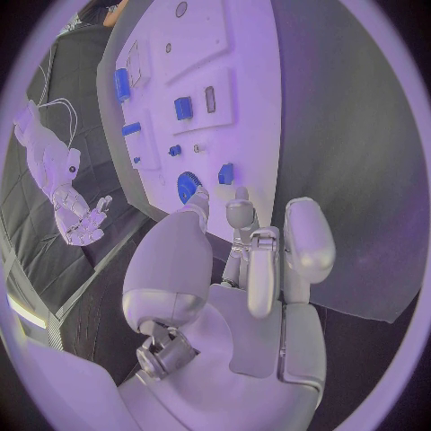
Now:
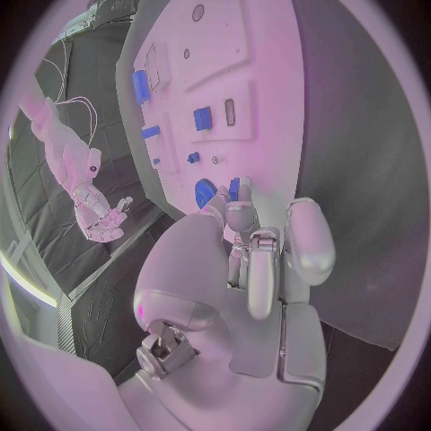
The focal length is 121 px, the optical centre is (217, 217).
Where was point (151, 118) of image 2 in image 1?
[131, 116]
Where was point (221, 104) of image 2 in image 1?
[201, 92]
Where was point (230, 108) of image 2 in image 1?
[210, 95]
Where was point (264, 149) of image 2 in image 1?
[244, 132]
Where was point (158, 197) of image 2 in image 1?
[140, 200]
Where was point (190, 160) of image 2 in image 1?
[171, 153]
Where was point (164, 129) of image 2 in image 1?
[145, 126]
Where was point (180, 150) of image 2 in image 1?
[161, 145]
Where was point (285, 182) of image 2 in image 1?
[266, 163]
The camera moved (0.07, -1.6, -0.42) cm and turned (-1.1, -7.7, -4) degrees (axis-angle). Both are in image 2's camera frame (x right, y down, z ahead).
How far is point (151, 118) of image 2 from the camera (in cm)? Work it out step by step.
Match in image 1: (131, 116)
Lens distortion: too large to triangulate
Estimated depth ≈ 24.4 cm
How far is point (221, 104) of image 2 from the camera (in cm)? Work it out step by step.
Match in image 1: (201, 92)
Lens distortion: too large to triangulate
Estimated depth ≈ 11.7 cm
